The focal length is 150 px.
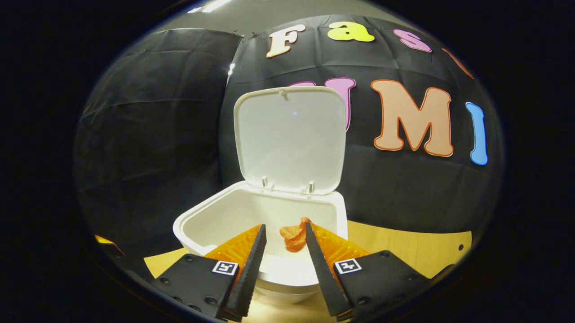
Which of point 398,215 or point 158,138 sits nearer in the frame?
point 398,215

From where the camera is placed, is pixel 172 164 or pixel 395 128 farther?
pixel 172 164

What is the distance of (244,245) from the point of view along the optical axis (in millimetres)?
105

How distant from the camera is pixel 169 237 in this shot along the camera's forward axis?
656mm

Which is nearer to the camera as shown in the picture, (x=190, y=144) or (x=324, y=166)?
(x=324, y=166)

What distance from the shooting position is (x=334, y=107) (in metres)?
0.224

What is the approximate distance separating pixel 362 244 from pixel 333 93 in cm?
52.1

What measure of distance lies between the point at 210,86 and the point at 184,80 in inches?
7.59

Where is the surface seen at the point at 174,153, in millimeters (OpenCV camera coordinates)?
(-586, -141, 644)

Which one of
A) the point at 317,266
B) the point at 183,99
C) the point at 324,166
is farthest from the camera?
the point at 183,99

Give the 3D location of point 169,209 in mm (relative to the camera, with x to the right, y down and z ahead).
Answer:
(-680, 232, 670)

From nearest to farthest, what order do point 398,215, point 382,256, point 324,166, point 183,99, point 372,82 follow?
1. point 382,256
2. point 324,166
3. point 372,82
4. point 398,215
5. point 183,99

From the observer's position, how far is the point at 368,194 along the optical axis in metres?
0.541

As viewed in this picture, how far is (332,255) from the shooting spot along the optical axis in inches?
3.32

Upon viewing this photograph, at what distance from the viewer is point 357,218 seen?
0.596 m

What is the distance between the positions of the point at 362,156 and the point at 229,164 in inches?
27.14

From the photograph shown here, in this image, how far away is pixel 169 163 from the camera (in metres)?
0.644

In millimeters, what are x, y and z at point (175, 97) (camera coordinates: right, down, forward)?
(-600, -501, 553)

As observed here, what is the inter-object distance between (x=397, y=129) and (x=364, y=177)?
0.259 metres

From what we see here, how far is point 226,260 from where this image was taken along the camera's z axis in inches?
3.15

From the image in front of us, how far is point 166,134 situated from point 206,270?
0.868 metres

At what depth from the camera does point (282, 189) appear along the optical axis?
32.4 cm

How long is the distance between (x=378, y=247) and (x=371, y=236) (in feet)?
0.233
